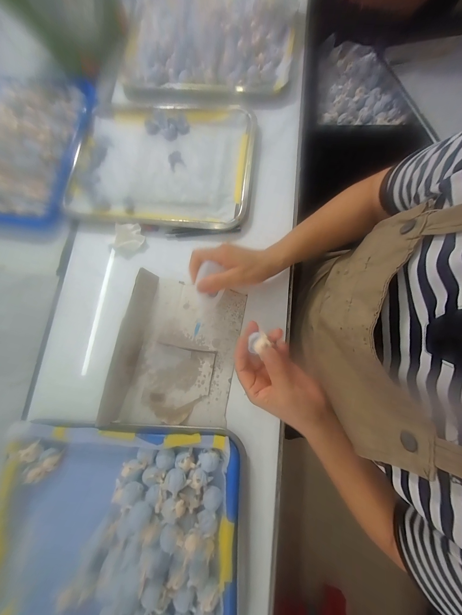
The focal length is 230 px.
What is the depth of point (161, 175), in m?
0.43
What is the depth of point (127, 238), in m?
0.40
